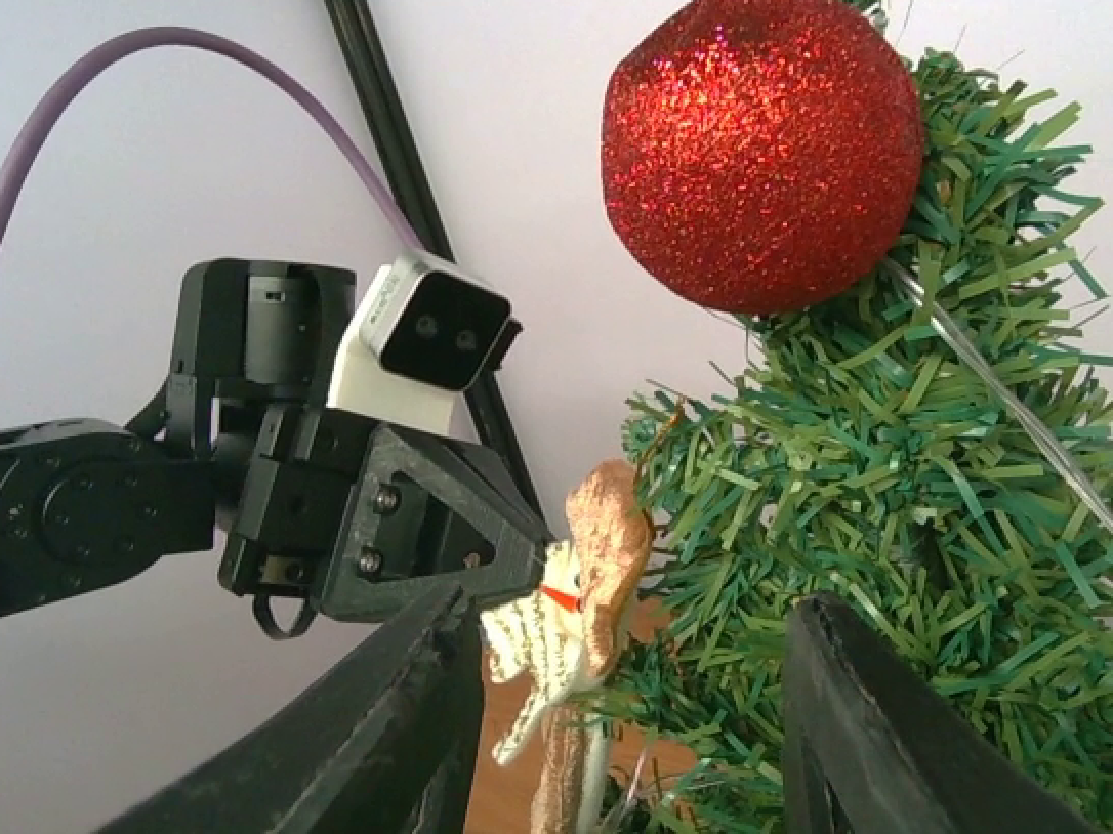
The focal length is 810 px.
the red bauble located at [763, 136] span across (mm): 46
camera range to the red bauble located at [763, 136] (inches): 4.0
